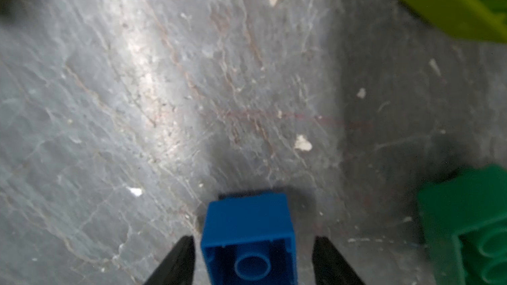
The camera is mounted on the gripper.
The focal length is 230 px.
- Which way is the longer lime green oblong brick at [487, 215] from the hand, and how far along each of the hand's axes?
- Move the gripper 0.076 metres right, 0.027 metres up and 0.008 metres back.
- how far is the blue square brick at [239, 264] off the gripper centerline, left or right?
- Best guess: 0.007 metres left.
